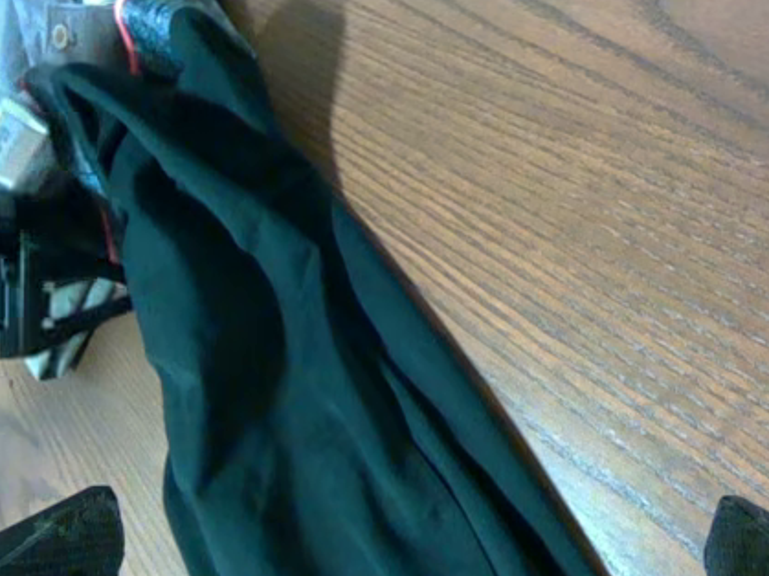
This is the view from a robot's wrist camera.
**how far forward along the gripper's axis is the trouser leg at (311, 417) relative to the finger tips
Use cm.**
18.6 centimeters.

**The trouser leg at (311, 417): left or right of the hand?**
Left.

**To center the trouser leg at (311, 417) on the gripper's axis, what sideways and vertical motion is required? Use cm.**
Left by 5.5 centimeters, then down by 10.1 centimeters.

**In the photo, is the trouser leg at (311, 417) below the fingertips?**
No.

